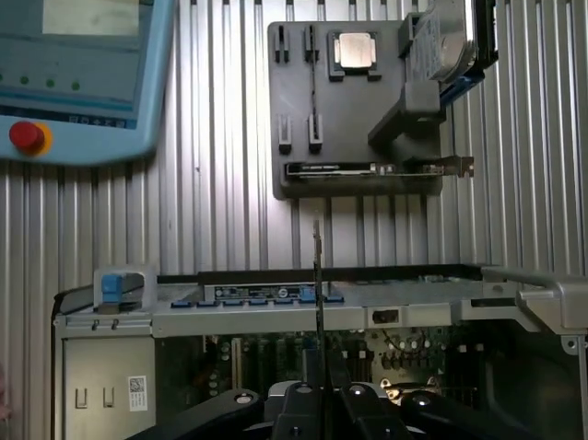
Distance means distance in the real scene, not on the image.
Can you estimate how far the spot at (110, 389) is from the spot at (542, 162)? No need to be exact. 53 cm
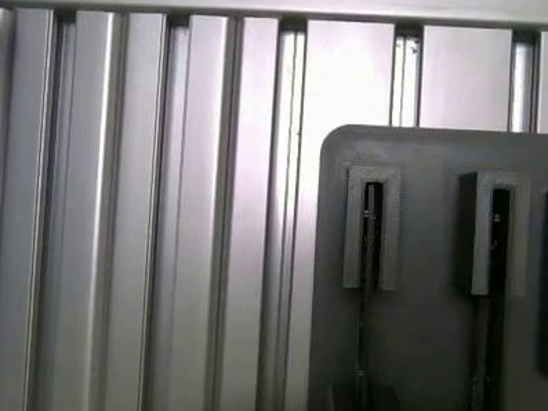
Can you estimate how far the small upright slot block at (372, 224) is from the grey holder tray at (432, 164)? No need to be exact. 3 cm
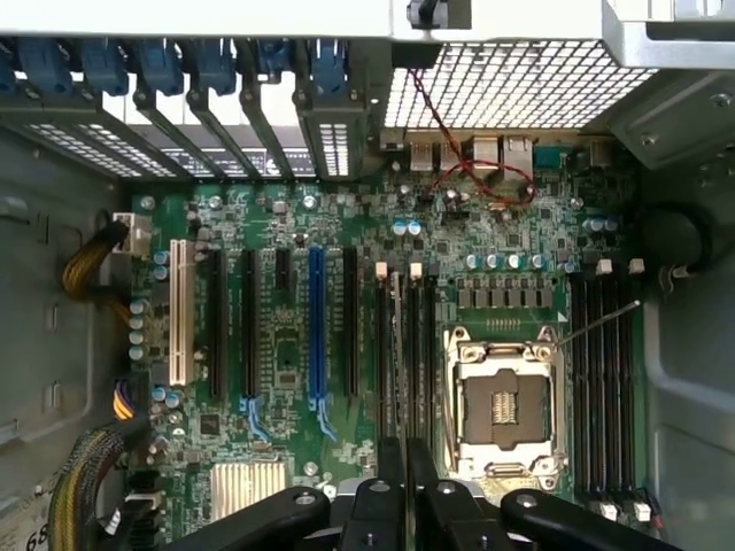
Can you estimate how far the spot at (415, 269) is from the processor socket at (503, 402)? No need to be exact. 10 cm
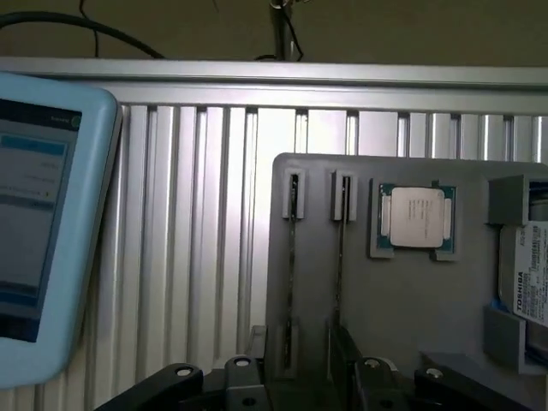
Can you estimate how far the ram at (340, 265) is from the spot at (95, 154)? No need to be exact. 19 cm
